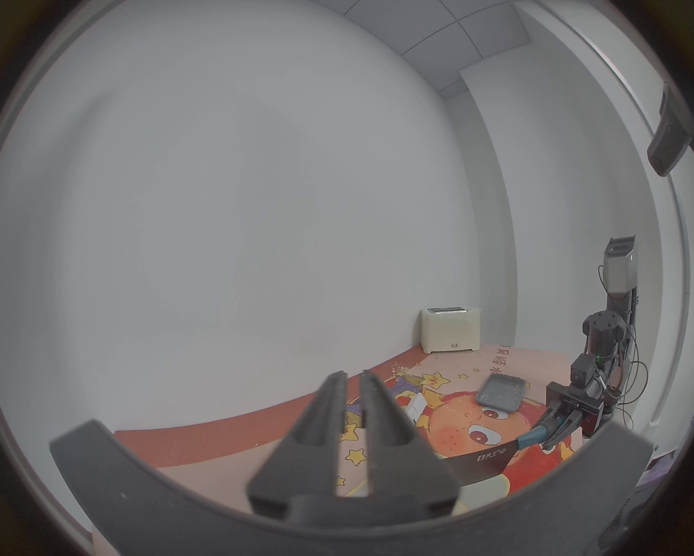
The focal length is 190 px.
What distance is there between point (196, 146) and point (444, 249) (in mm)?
1109

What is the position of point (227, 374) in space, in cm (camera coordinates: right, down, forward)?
(-26.3, 20.9, 34.4)

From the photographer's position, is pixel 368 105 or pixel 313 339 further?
pixel 368 105

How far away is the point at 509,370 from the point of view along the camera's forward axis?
17.26 inches

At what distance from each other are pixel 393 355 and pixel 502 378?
38.6cm

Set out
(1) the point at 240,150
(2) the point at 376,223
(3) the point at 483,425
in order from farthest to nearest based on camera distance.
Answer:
(2) the point at 376,223, (1) the point at 240,150, (3) the point at 483,425

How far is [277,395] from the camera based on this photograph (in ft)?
1.340

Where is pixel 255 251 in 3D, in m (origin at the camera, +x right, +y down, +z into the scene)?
(-0.210, -0.062, 0.400)

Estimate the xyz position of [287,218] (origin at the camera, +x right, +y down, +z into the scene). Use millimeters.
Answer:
(-152, -152, 450)

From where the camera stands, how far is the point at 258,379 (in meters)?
0.385

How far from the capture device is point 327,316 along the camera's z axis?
51.1 centimetres

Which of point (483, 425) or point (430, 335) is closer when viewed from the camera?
point (483, 425)

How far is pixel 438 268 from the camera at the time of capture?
0.912 meters

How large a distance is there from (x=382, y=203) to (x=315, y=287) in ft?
1.361

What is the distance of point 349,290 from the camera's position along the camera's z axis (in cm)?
56.3

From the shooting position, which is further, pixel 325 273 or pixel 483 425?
pixel 325 273

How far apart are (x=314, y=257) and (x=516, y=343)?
5.113ft

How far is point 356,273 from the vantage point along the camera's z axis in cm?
58.1

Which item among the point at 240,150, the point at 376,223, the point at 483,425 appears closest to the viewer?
the point at 483,425

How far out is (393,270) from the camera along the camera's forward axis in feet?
2.270

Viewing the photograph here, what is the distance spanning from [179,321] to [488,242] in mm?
1778

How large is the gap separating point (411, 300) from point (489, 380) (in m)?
0.420

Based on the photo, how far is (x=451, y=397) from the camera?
0.391 meters
